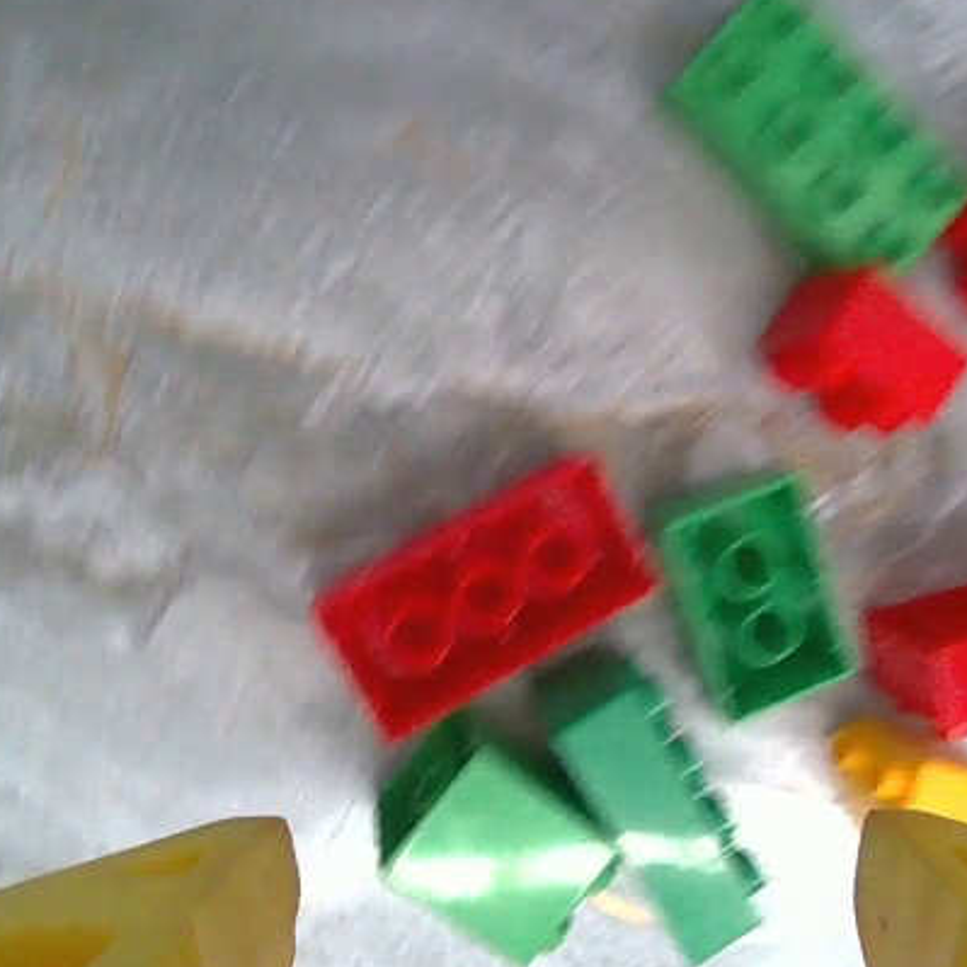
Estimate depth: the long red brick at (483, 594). ~19.5 cm.
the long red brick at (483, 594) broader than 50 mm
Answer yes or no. No.
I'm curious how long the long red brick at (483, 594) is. ~6.2 cm.
